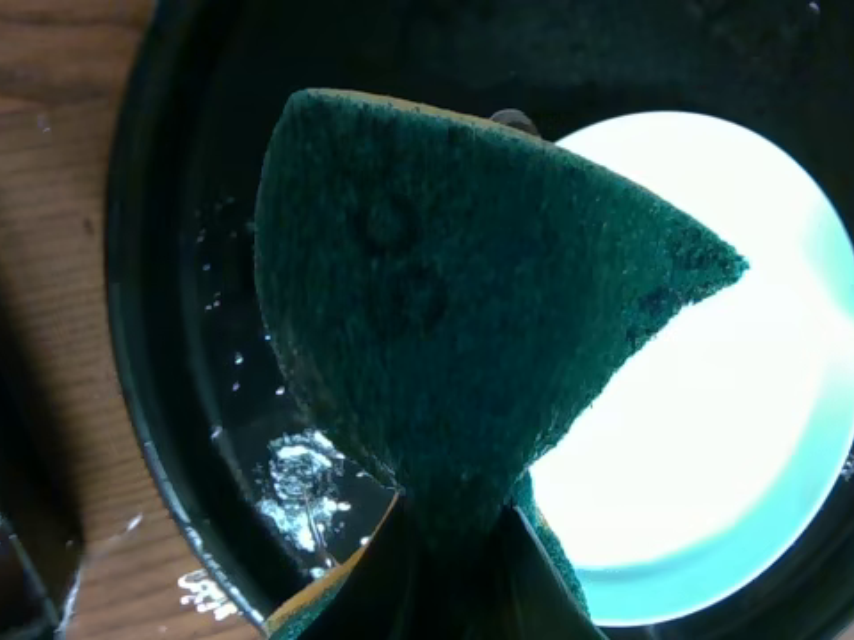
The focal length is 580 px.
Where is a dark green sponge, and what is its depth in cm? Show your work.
Pixel: (475, 267)
Edges: (287, 107), (587, 403)
Apparent size = sqrt((587 - 287)**2 + (403 - 107)**2) = 421 px
Physical size ~ 5.6 cm
Depth = focal length * physical size / apparent size = 580 * 5.6 / 421 = 7.7 cm
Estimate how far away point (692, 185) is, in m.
0.214
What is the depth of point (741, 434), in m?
0.242
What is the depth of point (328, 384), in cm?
7.6
